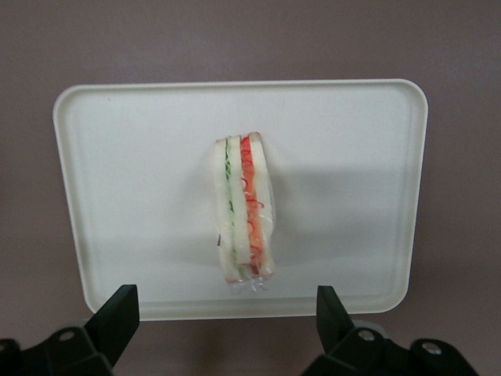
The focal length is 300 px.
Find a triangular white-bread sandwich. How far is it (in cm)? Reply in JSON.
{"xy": [244, 195], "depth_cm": 27.5}
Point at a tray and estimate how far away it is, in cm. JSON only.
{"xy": [343, 141], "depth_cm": 32.1}
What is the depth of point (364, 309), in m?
0.366
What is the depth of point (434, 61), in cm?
30.5
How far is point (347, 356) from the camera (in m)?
0.092
